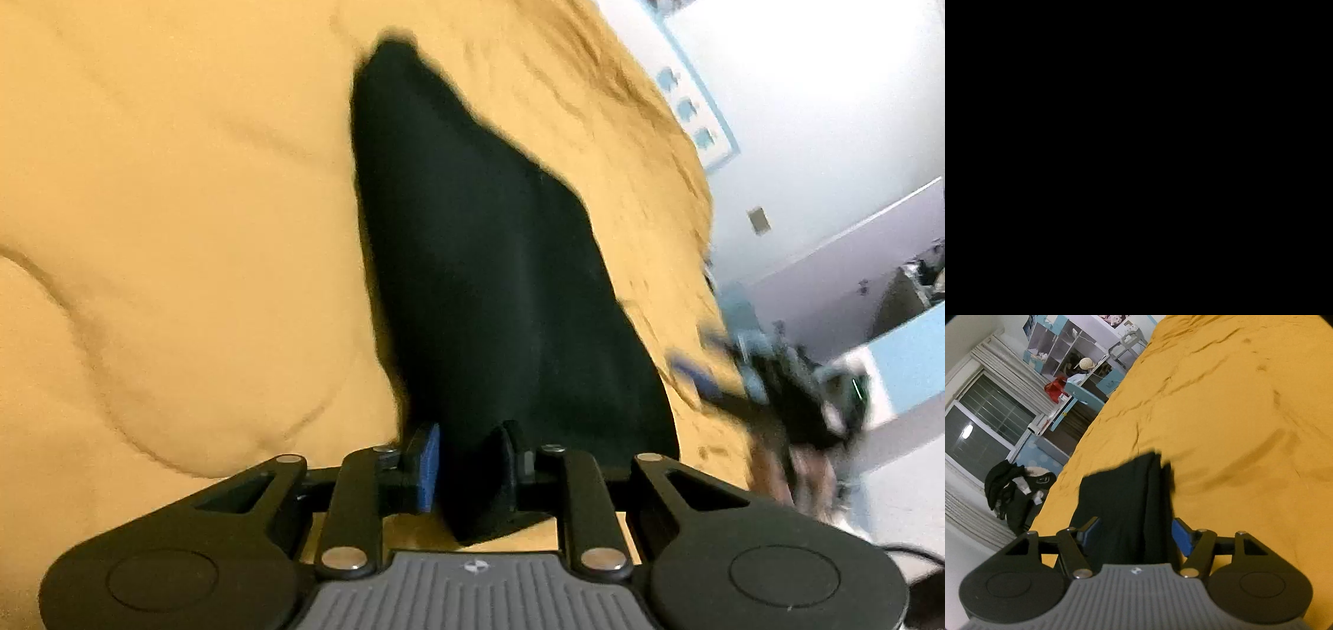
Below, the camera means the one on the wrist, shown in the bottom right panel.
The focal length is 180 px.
depth to pixel (x=1005, y=422): 2.29 m
depth to pixel (x=1251, y=358): 0.32 m
depth to pixel (x=1188, y=402): 0.41 m
depth to pixel (x=1046, y=357): 1.91 m
depth to pixel (x=999, y=488): 1.63 m
